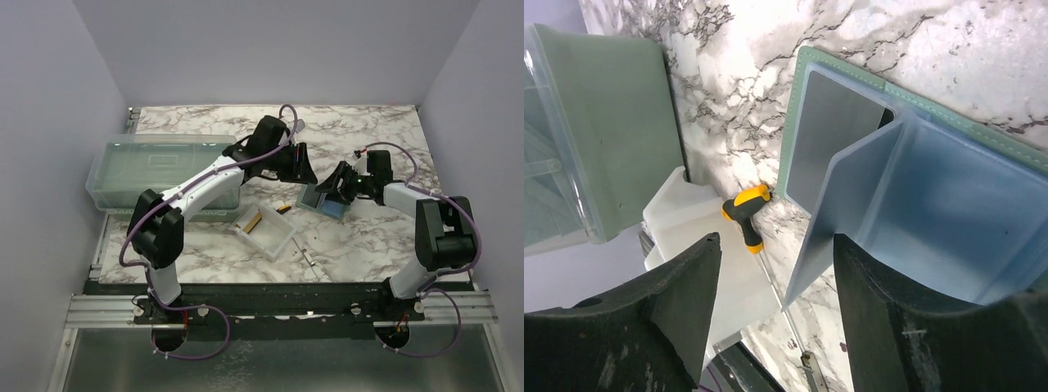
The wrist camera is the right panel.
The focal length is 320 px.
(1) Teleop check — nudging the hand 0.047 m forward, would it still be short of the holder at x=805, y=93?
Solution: yes
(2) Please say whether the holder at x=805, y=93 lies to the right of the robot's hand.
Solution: yes
